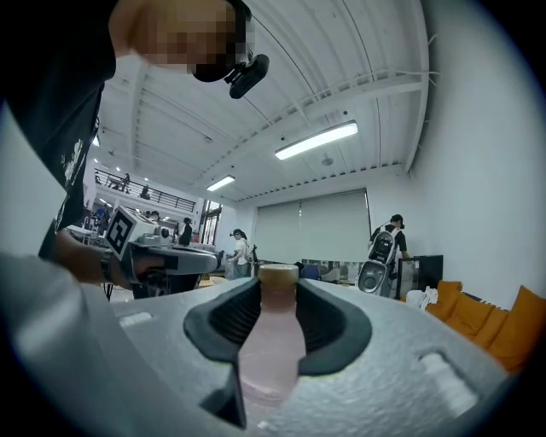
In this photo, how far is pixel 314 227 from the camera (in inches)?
140.64

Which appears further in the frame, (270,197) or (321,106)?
(270,197)

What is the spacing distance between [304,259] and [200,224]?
16.395ft

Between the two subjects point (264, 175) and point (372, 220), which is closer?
point (372, 220)

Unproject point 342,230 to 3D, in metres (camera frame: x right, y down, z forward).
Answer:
(1.771, 0.394, 3.098)

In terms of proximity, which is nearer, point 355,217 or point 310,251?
point 355,217

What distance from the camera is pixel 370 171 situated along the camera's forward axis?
2.64 meters

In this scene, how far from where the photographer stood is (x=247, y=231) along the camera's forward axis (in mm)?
4802

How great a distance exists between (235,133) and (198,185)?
2.64 meters

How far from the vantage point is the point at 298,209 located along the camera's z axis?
13.096 ft

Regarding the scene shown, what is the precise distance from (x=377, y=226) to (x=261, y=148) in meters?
3.04

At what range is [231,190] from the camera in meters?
4.53

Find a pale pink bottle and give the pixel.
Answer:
(271, 342)

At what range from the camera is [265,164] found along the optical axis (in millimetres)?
2926

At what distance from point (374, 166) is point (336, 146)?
1222 millimetres

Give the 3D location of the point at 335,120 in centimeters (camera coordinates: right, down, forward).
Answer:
(94.3, -146.6, 160.0)

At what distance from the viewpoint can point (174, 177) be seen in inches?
143.54

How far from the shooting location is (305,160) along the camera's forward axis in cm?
268.6
